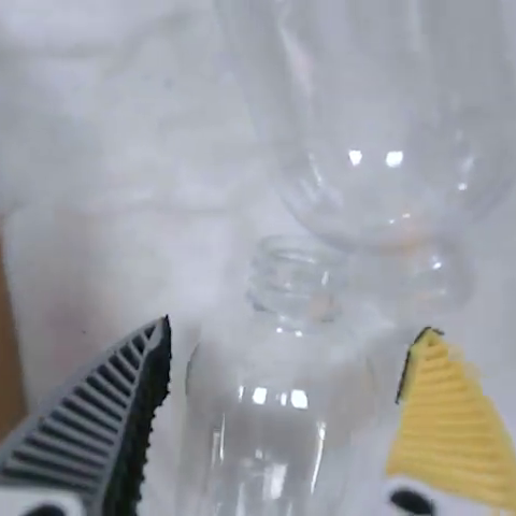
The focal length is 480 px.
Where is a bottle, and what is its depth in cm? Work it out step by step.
Location: (283, 392)
Edge pixels: (187, 372), (374, 387)
Span in the image = √((374 − 187)² + (387 − 372)²) = 188 px
Physical span ≈ 5.3 cm
Depth = focal length × physical span ÷ span in the image = 480 × 5.3 ÷ 188 = 13.5 cm
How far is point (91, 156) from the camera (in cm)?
12.7
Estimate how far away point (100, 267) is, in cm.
13.6
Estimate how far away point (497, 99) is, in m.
0.109
